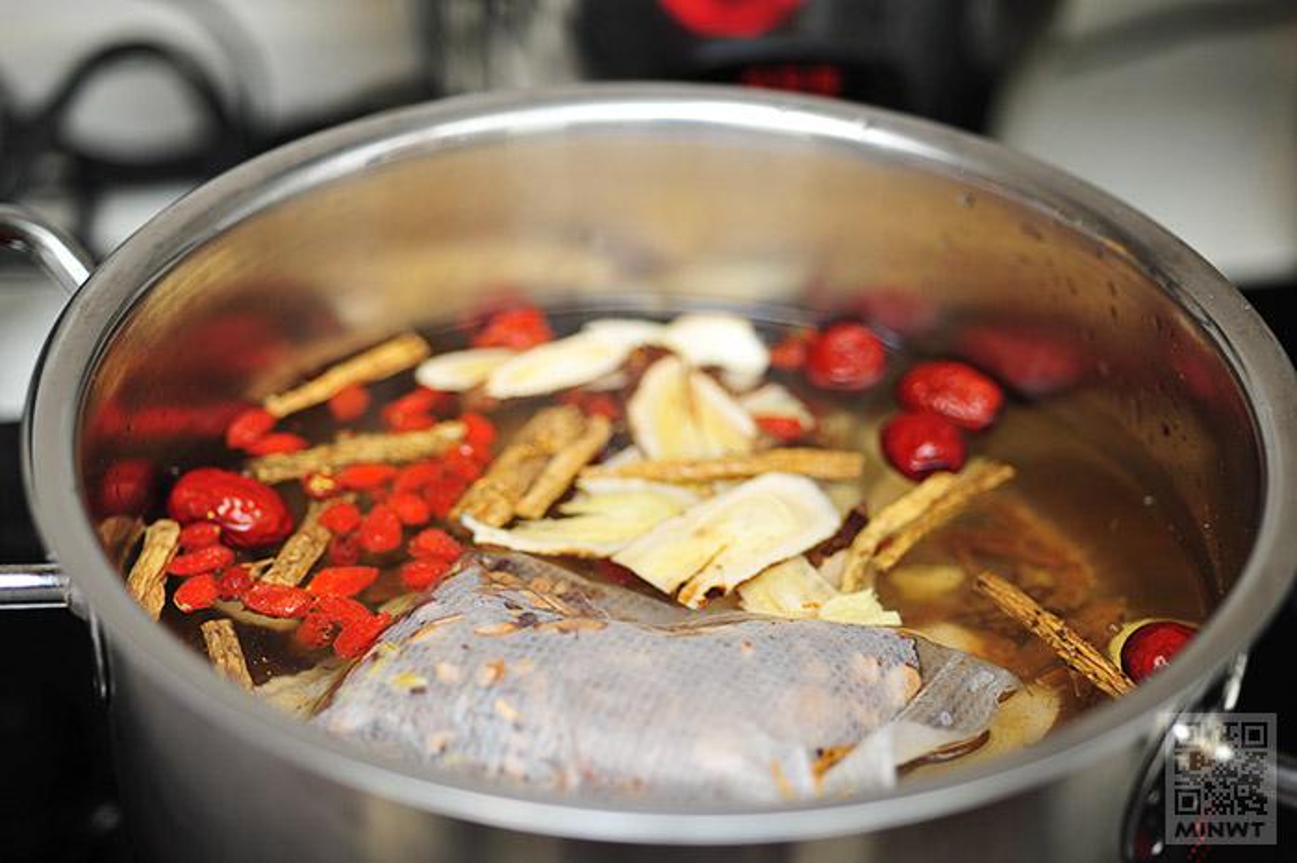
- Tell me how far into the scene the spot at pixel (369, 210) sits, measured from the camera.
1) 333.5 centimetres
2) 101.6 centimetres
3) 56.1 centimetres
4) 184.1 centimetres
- 3
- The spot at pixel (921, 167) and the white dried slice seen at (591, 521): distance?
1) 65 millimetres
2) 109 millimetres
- 2
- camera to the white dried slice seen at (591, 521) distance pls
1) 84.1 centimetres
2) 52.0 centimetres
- 2
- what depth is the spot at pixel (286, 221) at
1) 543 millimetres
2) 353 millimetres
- 1
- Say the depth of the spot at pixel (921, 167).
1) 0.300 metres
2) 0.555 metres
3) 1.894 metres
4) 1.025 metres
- 2
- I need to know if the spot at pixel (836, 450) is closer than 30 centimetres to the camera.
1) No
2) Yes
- 1
